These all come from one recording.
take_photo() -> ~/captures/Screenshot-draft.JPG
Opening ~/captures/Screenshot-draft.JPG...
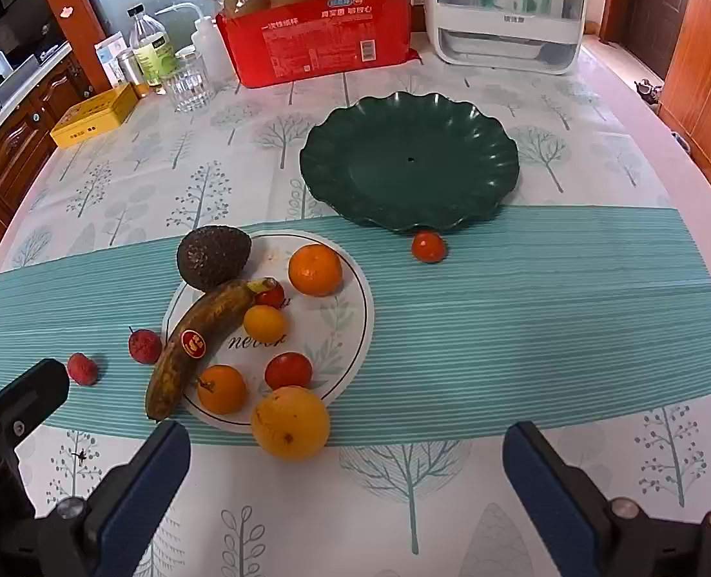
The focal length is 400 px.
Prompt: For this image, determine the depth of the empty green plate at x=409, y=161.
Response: 42.4 centimetres

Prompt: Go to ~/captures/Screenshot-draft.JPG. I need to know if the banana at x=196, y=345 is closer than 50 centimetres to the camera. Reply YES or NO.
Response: YES

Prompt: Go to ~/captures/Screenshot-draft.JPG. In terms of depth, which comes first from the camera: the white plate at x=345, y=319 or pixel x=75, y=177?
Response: the white plate at x=345, y=319

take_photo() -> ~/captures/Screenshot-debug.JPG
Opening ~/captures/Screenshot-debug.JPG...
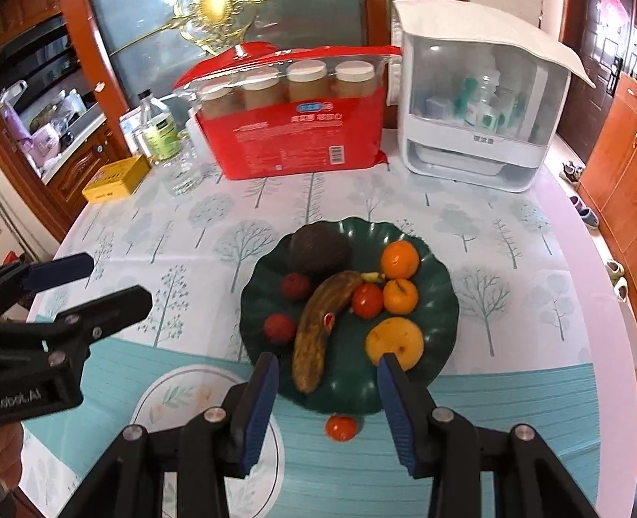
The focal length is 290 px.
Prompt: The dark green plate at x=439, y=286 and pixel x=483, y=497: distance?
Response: 24.3 centimetres

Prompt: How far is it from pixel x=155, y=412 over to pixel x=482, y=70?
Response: 61.7 centimetres

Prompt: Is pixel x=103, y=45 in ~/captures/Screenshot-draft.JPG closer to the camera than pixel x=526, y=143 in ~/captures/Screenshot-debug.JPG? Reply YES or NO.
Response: NO

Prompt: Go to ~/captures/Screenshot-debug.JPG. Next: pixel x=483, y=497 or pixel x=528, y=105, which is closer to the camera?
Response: pixel x=483, y=497

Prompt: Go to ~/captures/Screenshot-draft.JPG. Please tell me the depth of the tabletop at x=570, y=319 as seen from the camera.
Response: 31.1 centimetres

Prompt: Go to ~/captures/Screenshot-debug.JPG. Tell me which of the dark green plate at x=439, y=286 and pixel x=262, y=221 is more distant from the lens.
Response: pixel x=262, y=221

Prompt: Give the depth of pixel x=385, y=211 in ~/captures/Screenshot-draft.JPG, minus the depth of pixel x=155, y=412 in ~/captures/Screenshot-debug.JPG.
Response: 11.6 centimetres

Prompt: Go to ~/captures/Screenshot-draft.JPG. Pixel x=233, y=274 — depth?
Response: 34.7 centimetres

